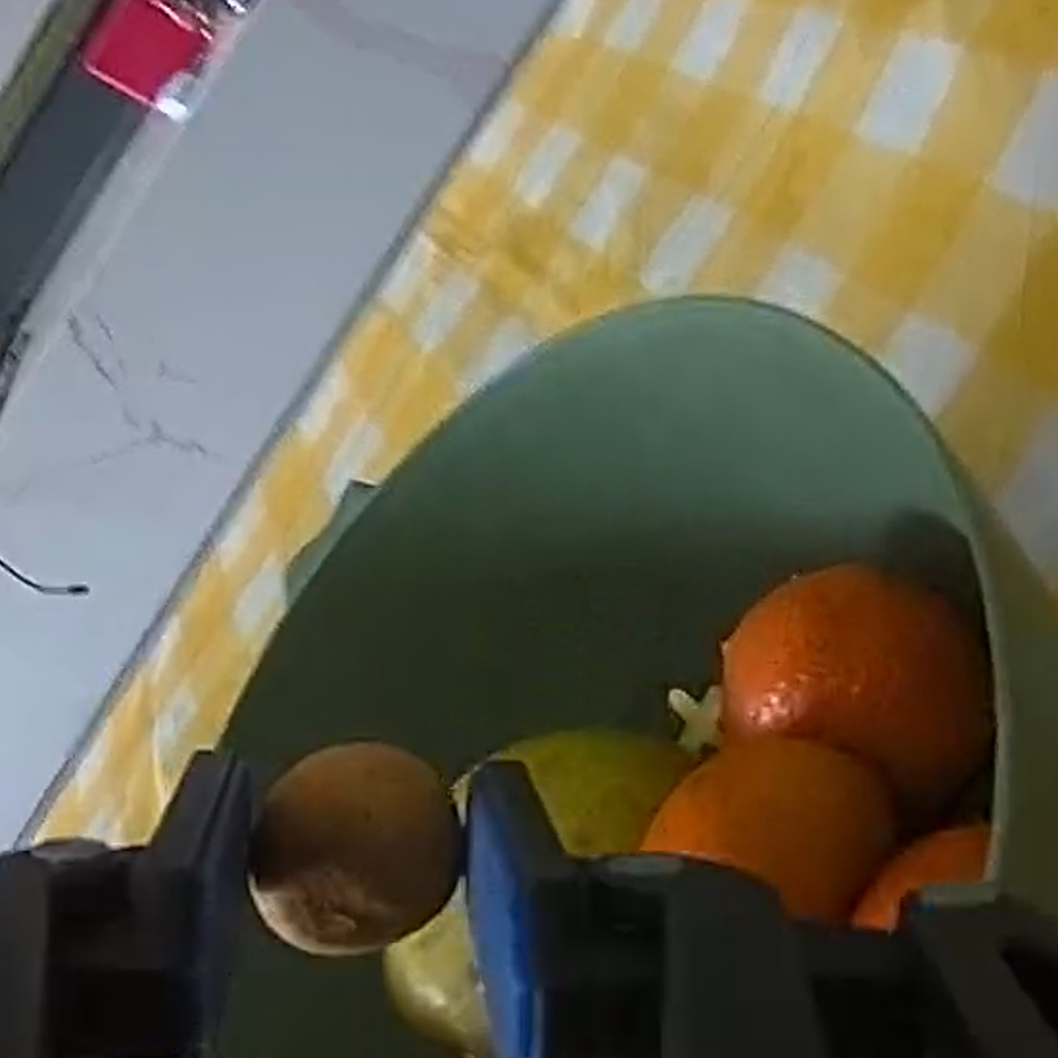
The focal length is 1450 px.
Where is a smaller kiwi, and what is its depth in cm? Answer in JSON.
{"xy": [356, 838], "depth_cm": 12.8}
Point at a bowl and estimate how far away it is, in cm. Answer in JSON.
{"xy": [557, 559], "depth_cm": 27.3}
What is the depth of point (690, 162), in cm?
39.8
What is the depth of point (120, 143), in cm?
190.8
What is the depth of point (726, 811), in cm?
19.2
